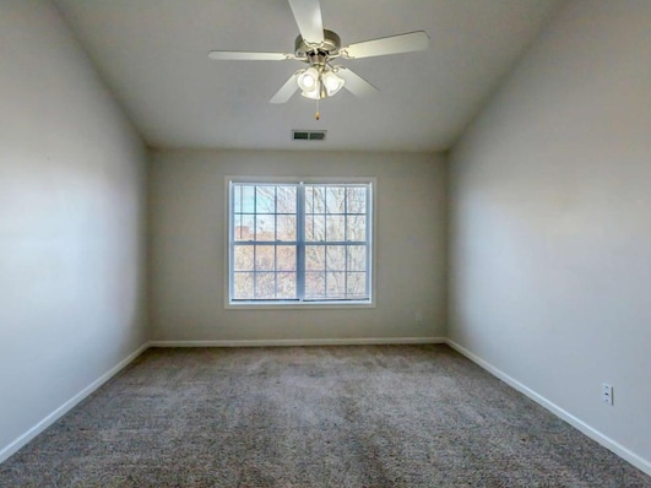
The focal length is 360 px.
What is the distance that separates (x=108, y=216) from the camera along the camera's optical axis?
3239mm

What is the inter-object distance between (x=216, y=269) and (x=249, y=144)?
1566 mm

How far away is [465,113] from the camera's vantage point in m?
3.87

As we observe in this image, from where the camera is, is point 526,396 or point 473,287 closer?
point 526,396

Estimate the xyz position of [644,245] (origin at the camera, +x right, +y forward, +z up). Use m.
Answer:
(1.76, 2.12, -0.01)

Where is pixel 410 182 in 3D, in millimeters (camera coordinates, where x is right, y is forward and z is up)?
(1056, 4637, 782)

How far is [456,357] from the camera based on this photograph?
408 cm

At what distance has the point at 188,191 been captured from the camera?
4.31 m

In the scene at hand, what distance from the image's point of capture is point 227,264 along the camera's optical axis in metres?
4.37

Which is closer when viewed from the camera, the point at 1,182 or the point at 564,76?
the point at 1,182

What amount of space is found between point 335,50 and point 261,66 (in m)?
1.22

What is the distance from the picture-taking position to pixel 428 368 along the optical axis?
370 cm

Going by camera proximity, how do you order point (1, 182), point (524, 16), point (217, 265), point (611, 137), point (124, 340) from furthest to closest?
point (217, 265)
point (124, 340)
point (524, 16)
point (611, 137)
point (1, 182)

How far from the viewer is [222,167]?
4.38 metres

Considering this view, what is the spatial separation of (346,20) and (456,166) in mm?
2320

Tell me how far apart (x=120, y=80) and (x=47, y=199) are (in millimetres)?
1398

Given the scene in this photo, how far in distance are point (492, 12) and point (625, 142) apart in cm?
132

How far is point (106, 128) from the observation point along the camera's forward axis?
318cm

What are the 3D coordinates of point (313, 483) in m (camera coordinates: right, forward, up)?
(-0.07, 1.85, -1.24)

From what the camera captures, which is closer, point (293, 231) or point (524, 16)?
point (524, 16)

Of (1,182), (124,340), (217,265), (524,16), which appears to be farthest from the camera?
(217,265)

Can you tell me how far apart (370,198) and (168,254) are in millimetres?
2604

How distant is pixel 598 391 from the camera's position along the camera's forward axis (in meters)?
2.41
